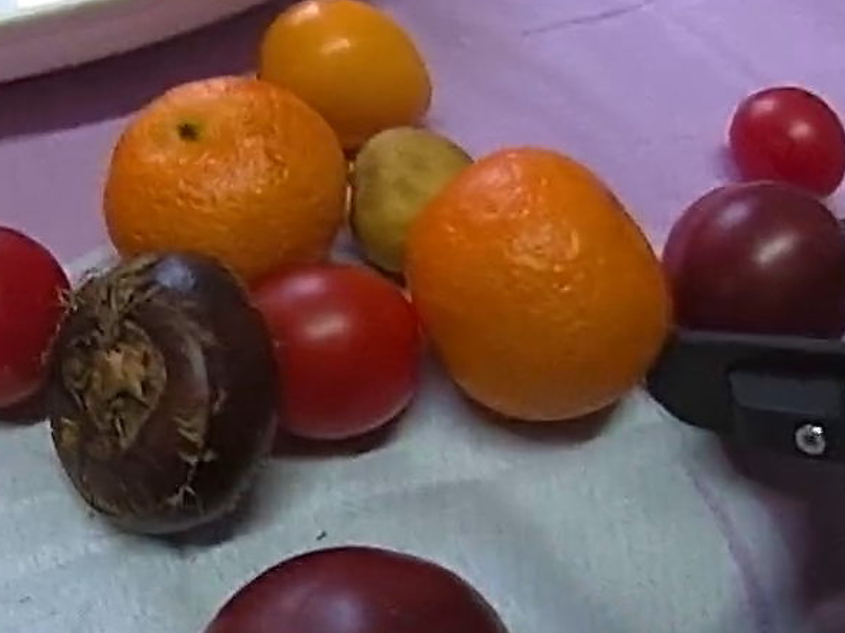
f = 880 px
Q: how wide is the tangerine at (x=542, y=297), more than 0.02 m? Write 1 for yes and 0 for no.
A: 1
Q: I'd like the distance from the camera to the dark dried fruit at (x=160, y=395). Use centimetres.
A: approx. 11.7 cm
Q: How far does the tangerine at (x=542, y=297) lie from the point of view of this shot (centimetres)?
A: approx. 12.3 cm
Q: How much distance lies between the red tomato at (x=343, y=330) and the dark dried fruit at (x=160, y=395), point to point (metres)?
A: approx. 0.031 m
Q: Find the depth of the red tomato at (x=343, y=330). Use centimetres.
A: approx. 13.3 cm
